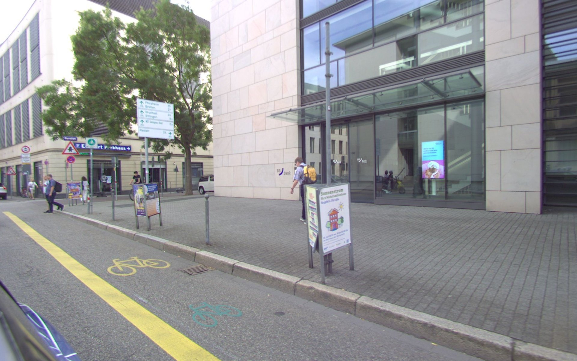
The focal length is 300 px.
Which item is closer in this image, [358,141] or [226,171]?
[226,171]

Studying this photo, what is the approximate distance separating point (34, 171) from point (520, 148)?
125 feet

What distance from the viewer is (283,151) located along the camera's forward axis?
14.1 metres

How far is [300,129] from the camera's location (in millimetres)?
13556

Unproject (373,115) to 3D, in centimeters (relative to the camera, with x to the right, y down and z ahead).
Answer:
(335, -235, 1125)

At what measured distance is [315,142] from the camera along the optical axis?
47.2ft

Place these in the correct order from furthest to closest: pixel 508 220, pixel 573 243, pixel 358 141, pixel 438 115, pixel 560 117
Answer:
pixel 358 141
pixel 438 115
pixel 560 117
pixel 508 220
pixel 573 243

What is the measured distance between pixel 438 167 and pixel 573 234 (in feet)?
71.2

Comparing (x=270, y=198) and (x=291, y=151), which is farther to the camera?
(x=270, y=198)

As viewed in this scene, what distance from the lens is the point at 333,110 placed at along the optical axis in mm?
4241

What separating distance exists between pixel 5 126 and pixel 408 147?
47.1 m

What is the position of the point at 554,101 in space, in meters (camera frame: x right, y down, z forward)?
(7.59, -2.13, 8.42)

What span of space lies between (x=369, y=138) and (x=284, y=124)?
1925 cm

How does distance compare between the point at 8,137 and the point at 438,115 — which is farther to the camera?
the point at 8,137

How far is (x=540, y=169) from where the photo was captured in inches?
309

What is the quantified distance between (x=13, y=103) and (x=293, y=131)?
3802cm

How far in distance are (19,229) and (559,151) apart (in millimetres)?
16749

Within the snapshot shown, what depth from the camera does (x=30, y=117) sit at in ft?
99.6

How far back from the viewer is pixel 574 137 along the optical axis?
27.8 ft

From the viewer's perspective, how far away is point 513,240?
5410mm

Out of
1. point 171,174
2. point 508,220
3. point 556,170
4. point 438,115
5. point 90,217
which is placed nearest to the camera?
point 508,220

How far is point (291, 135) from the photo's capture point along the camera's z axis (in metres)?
13.8

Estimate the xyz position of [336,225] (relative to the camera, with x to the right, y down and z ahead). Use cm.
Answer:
(131, 113, 752)
